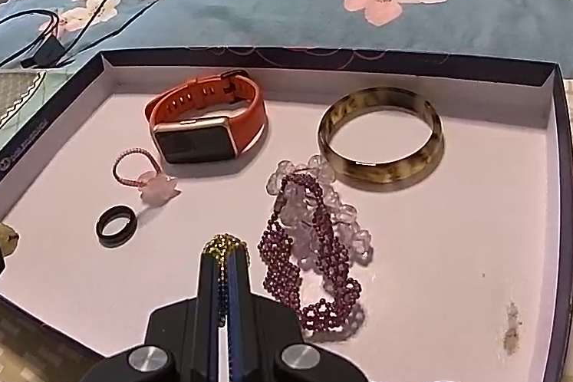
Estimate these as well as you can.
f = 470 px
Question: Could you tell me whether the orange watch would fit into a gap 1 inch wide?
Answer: no

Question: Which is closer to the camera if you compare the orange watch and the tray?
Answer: The tray, by the look of it.

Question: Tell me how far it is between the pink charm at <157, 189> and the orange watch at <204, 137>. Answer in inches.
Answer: Somewhere around 1.4 inches.

